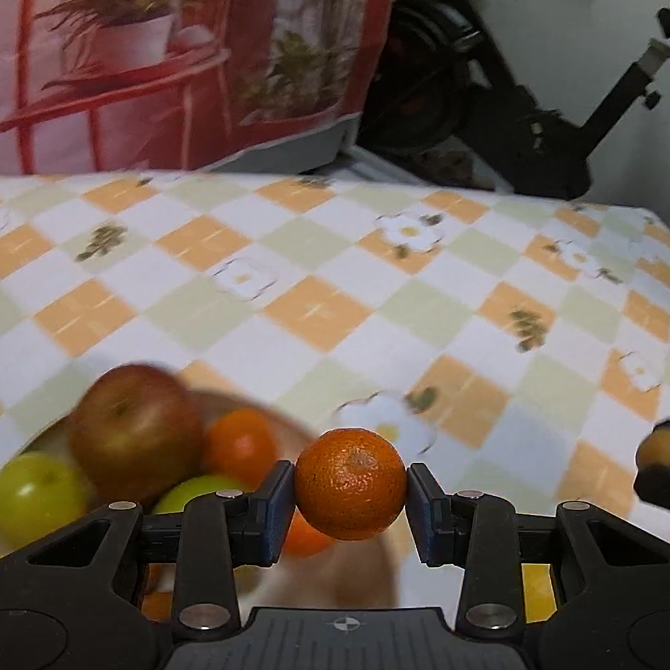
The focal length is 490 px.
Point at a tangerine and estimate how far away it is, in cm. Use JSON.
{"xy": [348, 480], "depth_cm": 14.3}
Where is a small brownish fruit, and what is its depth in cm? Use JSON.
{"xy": [135, 430], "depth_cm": 18.3}
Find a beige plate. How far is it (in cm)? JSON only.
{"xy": [355, 574], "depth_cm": 20.8}
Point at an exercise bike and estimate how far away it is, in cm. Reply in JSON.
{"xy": [428, 96], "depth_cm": 120.1}
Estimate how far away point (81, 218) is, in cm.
35.0
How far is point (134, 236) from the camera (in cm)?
34.7
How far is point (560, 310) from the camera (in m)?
0.38
